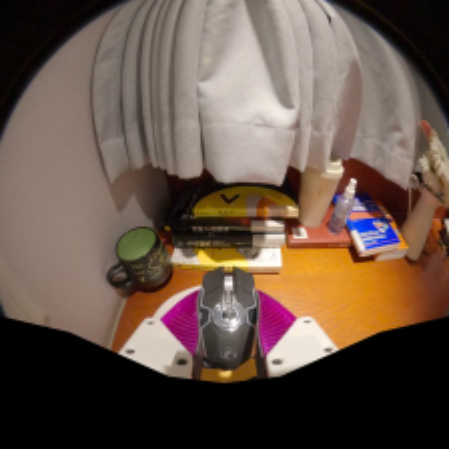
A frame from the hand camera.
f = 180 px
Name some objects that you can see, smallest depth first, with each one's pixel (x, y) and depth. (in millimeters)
1. dark green mug: [145, 263], 254 mm
2. clear spray bottle: [343, 205], 299 mm
3. beige tumbler: [317, 191], 305 mm
4. black book: [179, 239], 346 mm
5. red book: [297, 235], 359 mm

